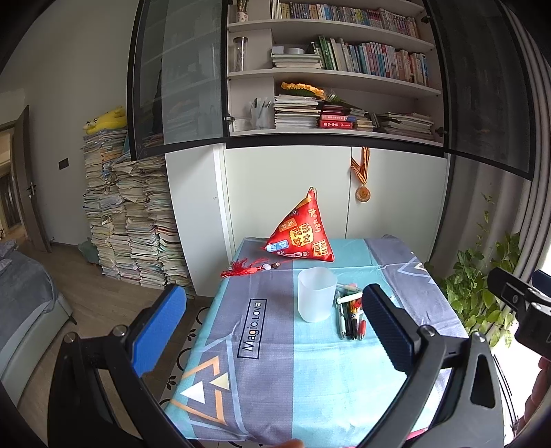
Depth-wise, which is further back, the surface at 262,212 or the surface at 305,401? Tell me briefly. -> The surface at 262,212 lies farther out.
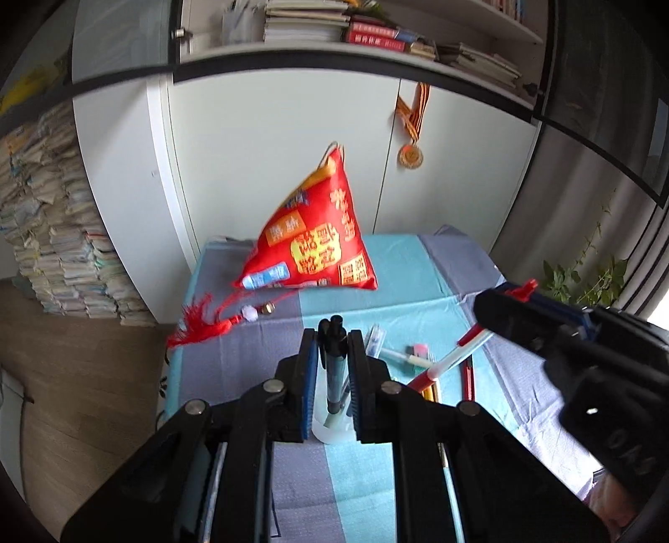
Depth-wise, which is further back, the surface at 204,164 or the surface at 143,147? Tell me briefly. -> The surface at 204,164 lies farther out.
